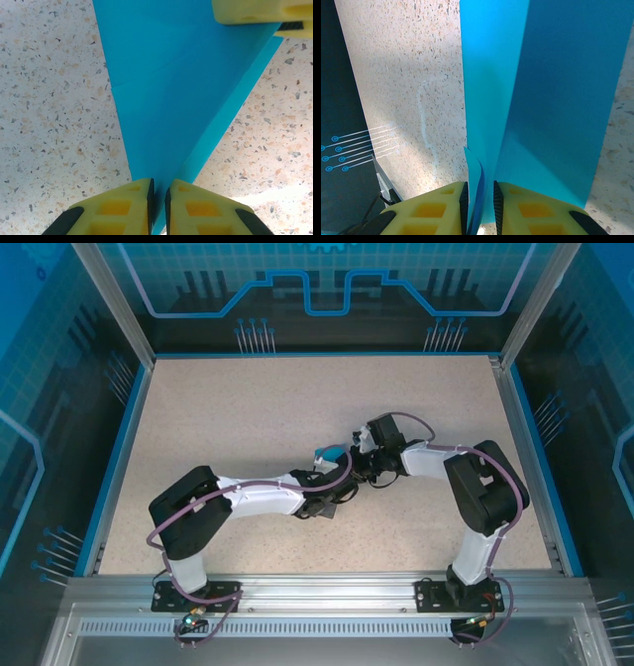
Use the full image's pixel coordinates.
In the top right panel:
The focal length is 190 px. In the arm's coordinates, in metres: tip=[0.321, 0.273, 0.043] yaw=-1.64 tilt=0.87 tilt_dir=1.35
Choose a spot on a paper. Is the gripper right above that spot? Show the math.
Paper: at (536, 98)
Going straight down, the gripper lands at: (517, 168)
Error right in the picture ≈ 0.008 m
Error up in the picture ≈ 0.043 m
Picture right, in the arm's axes = (cos(yaw), sin(yaw)) = (cos(-1.64), sin(-1.64)) = (-0.069, -0.998)
Picture up, in the arm's axes = (-sin(yaw), cos(yaw)) = (0.998, -0.069)
Move = error right * picture right + error up * picture up = 0.008 * (-0.069, -0.998) + 0.043 * (0.998, -0.069) = (0.042, -0.011) m
New position = tip + move = (0.321, 0.273) + (0.042, -0.011) = (0.363, 0.262) m
Length of the move = sqrt(0.042^2 + (-0.011)^2) = 0.043 m
Lined up (within 0.02 m)? 0.043 >= 0.02, so no
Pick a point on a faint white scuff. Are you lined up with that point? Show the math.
Faint white scuff: at (423, 122)
Going straight down, the gripper lands at: (517, 168)
Error right in the picture ≈ -0.142 m
Error up in the picture ≈ -0.014 m, ignoring height (the point only appears above the landing spot because of the viewpoint)
Picture right, in the arm's axes = (cos(yaw), sin(yaw)) = (cos(-1.64), sin(-1.64)) = (-0.069, -0.998)
Picture up, in the arm's axes = (-sin(yaw), cos(yaw)) = (0.998, -0.069)
Move = error right * picture right + error up * picture up = -0.142 * (-0.069, -0.998) + (-0.014) * (0.998, -0.069) = (-0.004, 0.143) m
New position = tip + move = (0.321, 0.273) + (-0.004, 0.143) = (0.317, 0.416) m
Length of the move = sqrt((-0.004)^2 + 0.143^2) = 0.143 m
Lined up (within 0.02 m)? 0.143 >= 0.02, so no
